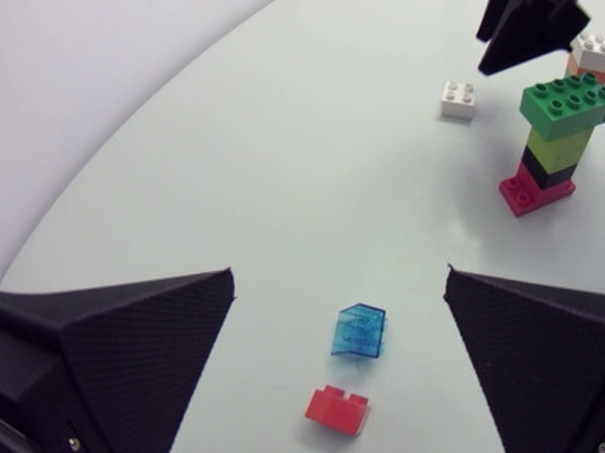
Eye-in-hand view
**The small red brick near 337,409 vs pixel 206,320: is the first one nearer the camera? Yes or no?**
no

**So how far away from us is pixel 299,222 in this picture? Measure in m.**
about 0.285 meters

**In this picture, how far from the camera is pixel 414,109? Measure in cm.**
about 31.6 centimeters

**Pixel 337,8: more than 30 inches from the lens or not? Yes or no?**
no

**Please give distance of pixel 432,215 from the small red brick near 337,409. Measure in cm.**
about 16.0 centimeters

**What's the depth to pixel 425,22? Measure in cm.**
about 39.6 centimeters

